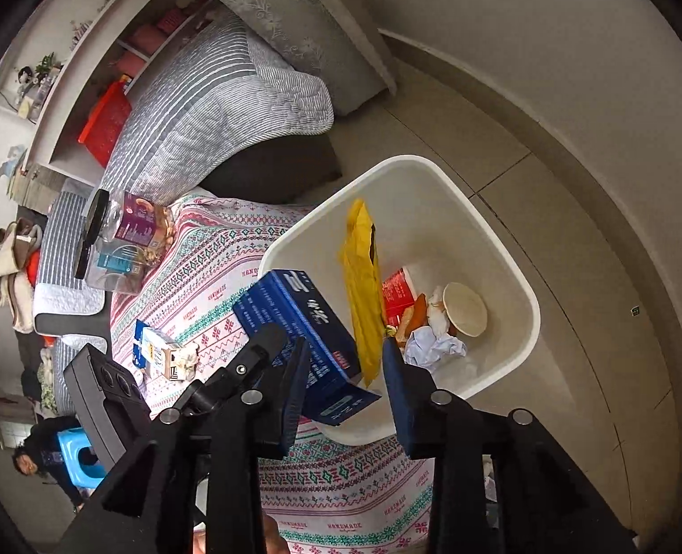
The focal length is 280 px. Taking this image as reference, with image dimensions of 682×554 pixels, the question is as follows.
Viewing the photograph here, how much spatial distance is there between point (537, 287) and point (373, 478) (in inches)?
15.35

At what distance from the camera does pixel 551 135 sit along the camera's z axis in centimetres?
32.2

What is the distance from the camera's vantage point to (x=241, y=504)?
0.04 meters

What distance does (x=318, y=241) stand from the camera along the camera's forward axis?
12.12 inches

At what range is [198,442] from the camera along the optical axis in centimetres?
6.4

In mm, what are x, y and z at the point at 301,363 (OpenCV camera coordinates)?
(-16, 34, 104)

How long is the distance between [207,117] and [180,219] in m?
0.18

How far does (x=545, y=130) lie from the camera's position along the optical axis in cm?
32.9

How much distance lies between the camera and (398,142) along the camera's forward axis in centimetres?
55.5

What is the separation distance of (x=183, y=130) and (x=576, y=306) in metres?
0.70

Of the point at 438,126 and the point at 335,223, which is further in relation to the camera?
the point at 438,126

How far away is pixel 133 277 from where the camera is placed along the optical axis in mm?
431

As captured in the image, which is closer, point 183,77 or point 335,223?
point 335,223

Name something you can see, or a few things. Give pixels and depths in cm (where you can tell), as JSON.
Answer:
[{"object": "patterned table", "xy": [204, 295], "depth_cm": 34.4}, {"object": "bin", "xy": [512, 362], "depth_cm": 17.3}, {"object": "wrapper", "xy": [363, 295]}, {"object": "milk carton", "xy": [162, 351], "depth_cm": 32.7}, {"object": "red packet", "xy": [397, 293], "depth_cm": 42.9}, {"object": "round cup lid", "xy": [465, 308], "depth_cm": 36.0}]

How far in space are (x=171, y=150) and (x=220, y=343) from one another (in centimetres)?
31.4

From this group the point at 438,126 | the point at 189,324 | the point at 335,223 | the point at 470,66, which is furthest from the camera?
the point at 438,126

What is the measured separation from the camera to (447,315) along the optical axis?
39.6 cm

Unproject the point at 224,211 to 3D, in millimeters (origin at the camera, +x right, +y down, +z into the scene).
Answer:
(-206, -115, 444)
